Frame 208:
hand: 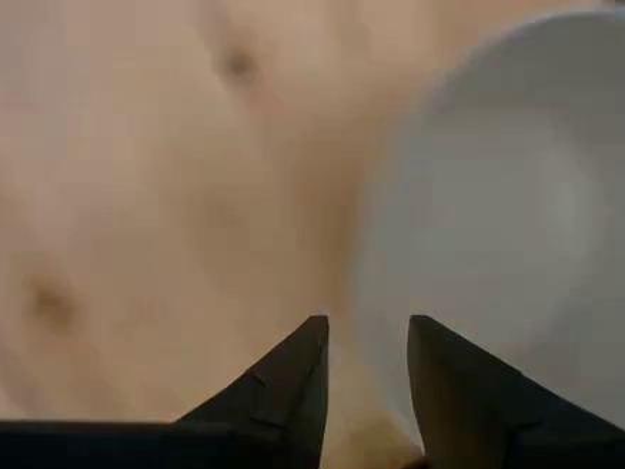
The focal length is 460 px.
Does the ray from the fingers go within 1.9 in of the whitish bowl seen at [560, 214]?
no
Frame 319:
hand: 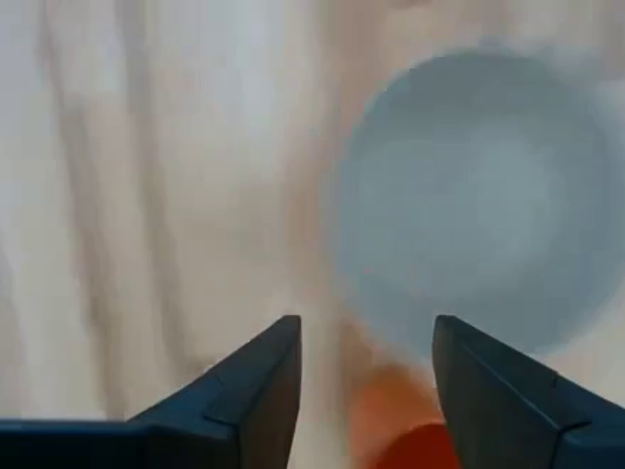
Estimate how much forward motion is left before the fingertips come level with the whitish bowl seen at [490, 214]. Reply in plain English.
Roughly 7.4 in.
